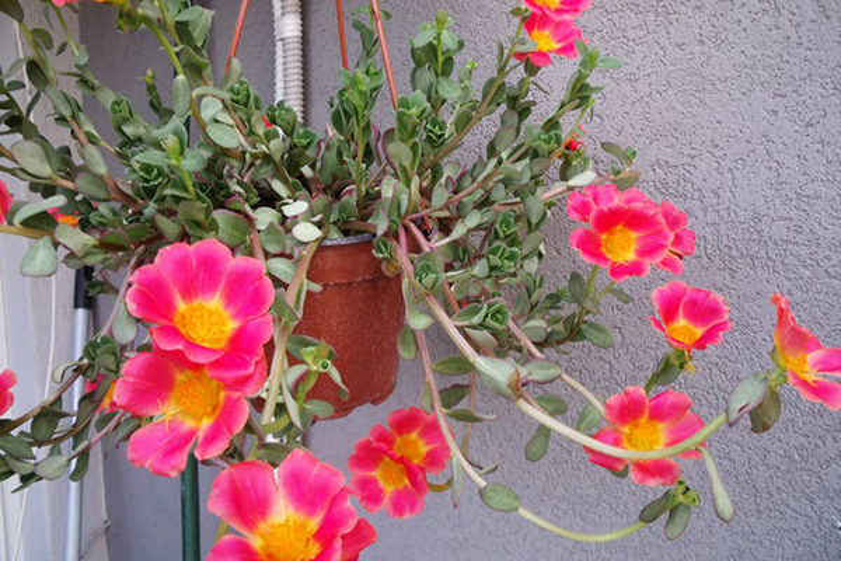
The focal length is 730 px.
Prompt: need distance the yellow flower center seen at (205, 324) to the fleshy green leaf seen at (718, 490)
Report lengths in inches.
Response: approx. 8.1 in

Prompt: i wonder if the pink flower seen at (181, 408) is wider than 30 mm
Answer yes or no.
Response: yes

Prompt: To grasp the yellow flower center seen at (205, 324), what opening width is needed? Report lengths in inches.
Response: approx. 0.9 in

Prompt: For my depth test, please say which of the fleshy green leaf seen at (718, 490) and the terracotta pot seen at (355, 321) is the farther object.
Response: the terracotta pot

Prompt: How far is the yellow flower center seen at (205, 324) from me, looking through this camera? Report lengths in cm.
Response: approx. 27.8 cm

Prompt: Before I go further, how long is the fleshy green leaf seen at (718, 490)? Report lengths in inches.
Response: approx. 1.1 in

